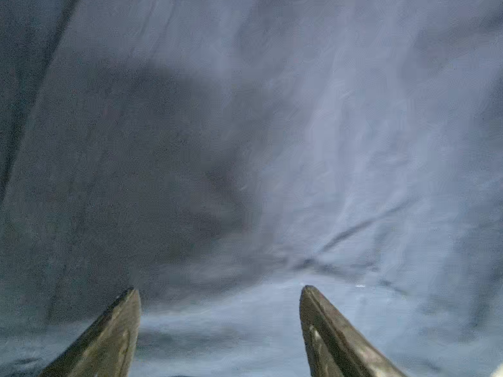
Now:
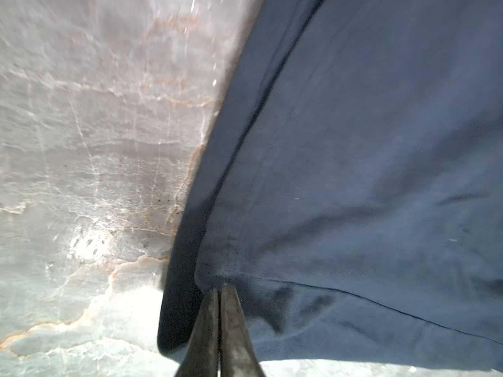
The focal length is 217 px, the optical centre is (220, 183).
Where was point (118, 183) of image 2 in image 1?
out of view
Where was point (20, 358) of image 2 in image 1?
out of view
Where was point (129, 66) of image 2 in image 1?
out of view
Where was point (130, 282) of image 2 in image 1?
out of view
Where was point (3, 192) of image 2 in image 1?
out of view
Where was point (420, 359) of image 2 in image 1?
out of view
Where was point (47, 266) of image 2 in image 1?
out of view
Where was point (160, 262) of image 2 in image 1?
out of view
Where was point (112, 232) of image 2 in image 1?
out of view
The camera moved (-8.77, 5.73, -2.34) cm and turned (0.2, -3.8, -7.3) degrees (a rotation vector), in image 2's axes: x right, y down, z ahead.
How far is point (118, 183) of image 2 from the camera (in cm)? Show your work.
Same point in image 1: out of view, so can't triangulate
Estimated depth ≈ 10.9 cm
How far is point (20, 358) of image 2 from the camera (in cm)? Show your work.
Same point in image 1: out of view, so can't triangulate
Estimated depth ≈ 10.9 cm
